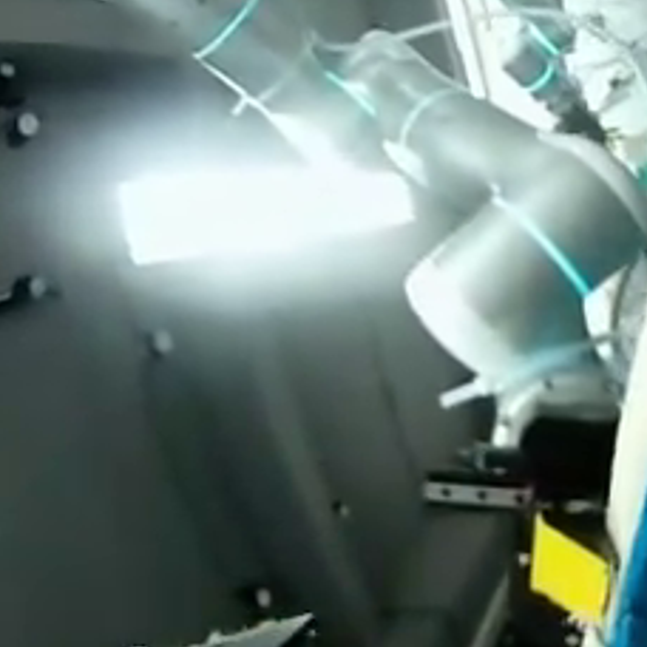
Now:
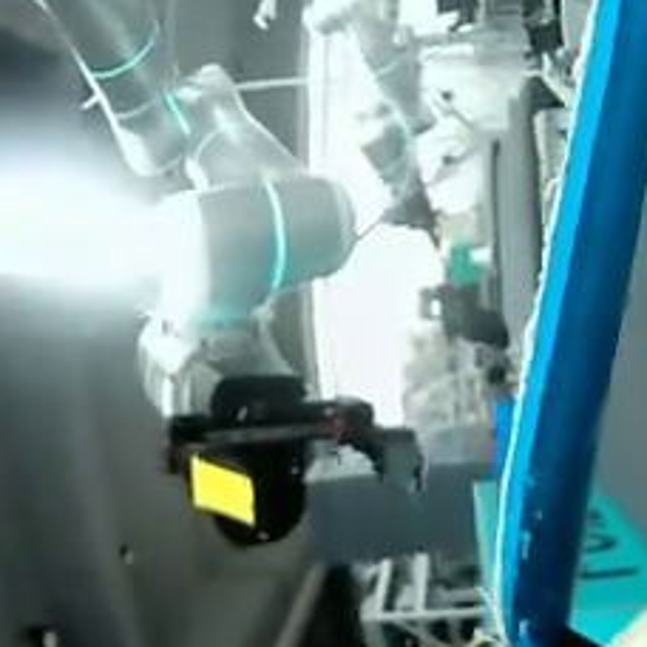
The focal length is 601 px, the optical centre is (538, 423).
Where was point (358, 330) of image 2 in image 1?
hidden
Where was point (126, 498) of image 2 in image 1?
[334, 455]
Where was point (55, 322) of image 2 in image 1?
[239, 298]
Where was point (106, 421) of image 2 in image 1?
[303, 382]
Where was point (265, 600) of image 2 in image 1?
[489, 536]
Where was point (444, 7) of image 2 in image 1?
out of view
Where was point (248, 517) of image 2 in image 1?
moved
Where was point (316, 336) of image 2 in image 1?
hidden
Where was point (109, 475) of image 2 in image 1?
[315, 434]
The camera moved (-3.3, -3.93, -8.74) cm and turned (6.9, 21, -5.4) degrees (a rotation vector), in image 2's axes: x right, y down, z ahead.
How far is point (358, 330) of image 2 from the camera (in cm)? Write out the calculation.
Match in image 1: hidden, so can't triangulate
Depth by eye: about 497.8 cm
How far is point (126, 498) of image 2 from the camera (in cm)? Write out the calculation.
Match in image 1: (334, 455)
Lens distortion: too large to triangulate
Depth by eye: about 295.9 cm
